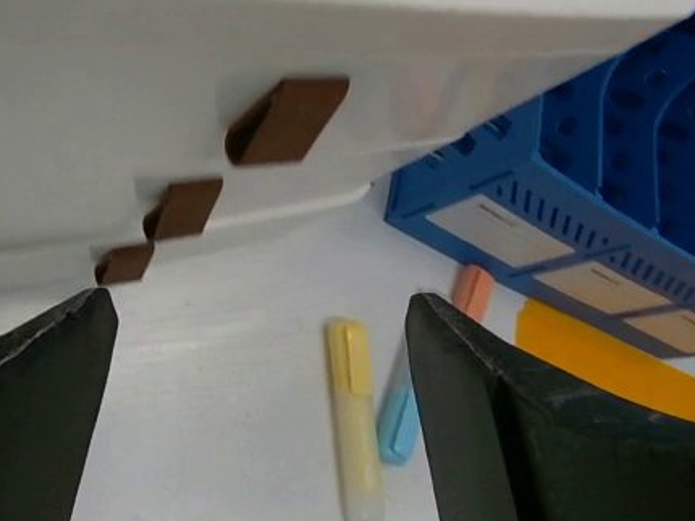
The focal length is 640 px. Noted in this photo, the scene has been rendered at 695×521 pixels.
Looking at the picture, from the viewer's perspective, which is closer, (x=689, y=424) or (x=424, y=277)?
(x=689, y=424)

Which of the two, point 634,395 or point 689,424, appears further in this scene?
point 634,395

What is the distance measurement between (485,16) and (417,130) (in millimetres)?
93

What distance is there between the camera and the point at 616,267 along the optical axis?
1.434 ft

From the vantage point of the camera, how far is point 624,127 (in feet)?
1.454

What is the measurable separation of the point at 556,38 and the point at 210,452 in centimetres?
26.1

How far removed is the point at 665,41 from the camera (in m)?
0.437

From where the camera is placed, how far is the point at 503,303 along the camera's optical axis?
0.494 m

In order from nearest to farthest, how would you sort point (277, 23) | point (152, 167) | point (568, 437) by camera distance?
point (568, 437) → point (277, 23) → point (152, 167)

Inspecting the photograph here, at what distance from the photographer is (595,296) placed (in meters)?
0.486

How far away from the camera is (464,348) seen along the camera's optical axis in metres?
0.108

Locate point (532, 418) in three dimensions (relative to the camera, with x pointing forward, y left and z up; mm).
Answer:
(80, -22, -19)

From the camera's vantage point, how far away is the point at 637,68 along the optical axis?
0.449 metres

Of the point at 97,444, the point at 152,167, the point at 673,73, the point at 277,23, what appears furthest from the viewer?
the point at 673,73

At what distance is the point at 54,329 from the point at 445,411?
0.241ft

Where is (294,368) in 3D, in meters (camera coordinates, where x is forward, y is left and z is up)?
(0.377, 0.032, -0.063)

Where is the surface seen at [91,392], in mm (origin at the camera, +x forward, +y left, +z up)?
(132, 55, -28)

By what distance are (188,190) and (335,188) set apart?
0.105m

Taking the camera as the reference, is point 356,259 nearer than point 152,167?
No

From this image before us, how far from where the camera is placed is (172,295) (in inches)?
13.49

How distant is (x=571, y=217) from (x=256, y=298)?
0.632 feet

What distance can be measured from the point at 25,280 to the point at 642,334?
18.47 inches

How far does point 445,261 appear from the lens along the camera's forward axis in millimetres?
468
